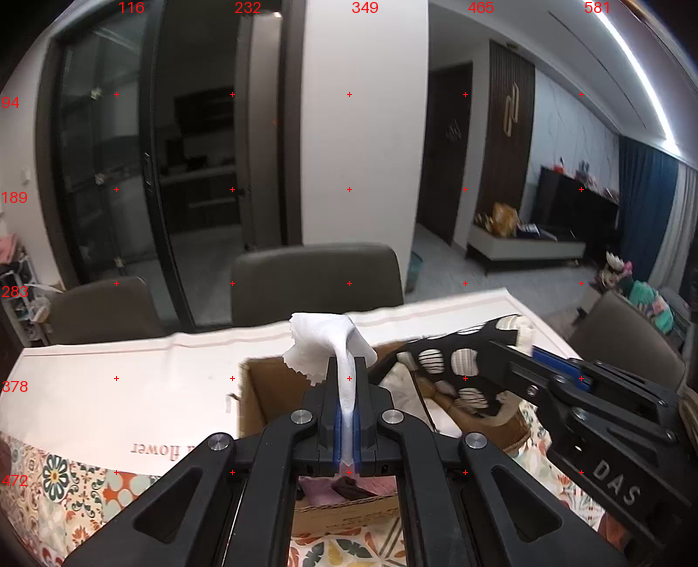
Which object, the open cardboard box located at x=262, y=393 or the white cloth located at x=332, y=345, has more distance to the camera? The open cardboard box
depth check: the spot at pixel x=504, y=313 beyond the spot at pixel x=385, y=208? No
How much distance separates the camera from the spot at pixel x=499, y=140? 189.1 cm
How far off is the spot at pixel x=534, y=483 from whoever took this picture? 4.3 cm
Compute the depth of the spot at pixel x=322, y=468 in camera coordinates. 6.8 cm
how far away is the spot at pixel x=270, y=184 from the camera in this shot 124.4 cm
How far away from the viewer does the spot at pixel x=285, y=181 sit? 110.8 cm
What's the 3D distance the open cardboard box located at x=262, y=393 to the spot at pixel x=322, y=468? 21.9 cm
